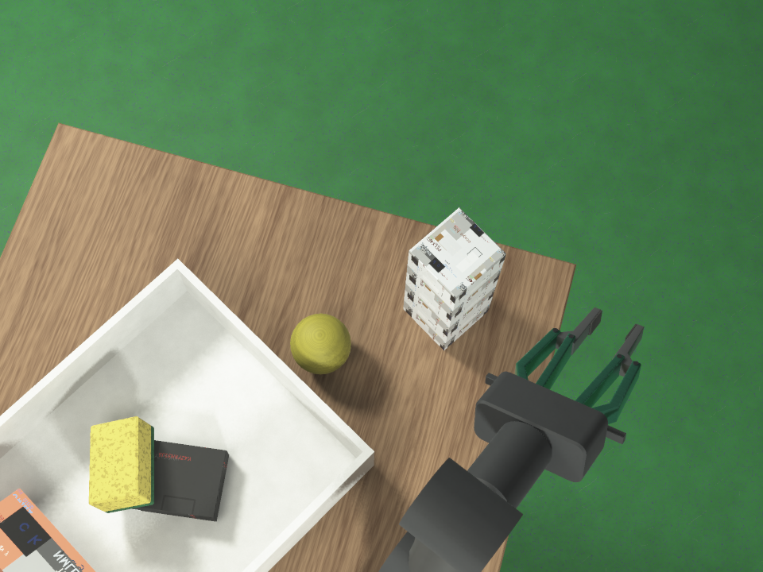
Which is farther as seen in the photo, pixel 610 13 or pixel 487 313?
pixel 610 13

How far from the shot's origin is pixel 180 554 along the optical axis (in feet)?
3.971

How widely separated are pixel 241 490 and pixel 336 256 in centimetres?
28.9

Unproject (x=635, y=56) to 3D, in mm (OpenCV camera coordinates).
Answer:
(479, -434, 2168)

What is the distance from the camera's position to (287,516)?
122.5cm

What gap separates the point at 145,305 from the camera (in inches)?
49.07

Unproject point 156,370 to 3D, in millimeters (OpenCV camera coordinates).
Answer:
(-251, 94, 1277)

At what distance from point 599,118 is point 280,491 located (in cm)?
115.5

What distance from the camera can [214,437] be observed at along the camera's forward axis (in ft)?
4.109

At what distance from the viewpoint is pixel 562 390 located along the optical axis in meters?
1.948

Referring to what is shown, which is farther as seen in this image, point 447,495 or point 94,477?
point 94,477

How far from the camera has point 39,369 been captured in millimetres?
1278

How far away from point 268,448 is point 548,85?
113.8 centimetres

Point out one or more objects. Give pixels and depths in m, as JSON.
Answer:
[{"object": "ball", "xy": [320, 344], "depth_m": 1.224}, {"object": "box", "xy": [451, 278], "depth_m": 1.125}]

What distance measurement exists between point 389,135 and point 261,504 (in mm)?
1024

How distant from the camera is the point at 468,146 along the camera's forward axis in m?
2.100

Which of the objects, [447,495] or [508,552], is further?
[508,552]

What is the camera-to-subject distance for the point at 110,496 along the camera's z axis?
116.4cm
